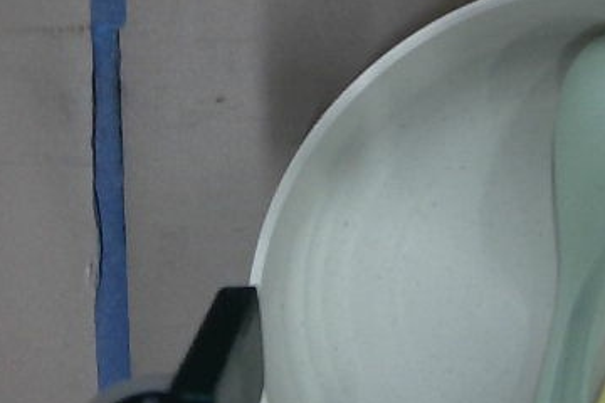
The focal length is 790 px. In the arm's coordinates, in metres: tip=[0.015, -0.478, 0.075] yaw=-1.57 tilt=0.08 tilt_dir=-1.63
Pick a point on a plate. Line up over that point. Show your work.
Plate: at (404, 262)
Where the gripper would land: (428, 199)
Gap right in the picture ≈ -0.008 m
Gap up in the picture ≈ -0.020 m
Picture right, in the arm's axes = (cos(yaw), sin(yaw)) = (cos(-1.57), sin(-1.57)) = (0.001, -1.000)
Picture up, in the arm's axes = (-sin(yaw), cos(yaw)) = (1.000, 0.001)
Move = gap right · picture right + gap up · picture up = -0.008 · (0.001, -1.000) + (-0.020) · (1.000, 0.001) = (-0.020, 0.008) m
Goal = tip + move = (0.015, -0.478) + (-0.020, 0.008) = (-0.005, -0.470) m
Length of the move = √((-0.020)² + 0.008²) = 0.022 m
Lined up to begin with (within 0.02 m)? 0.022 ≥ 0.02, so no
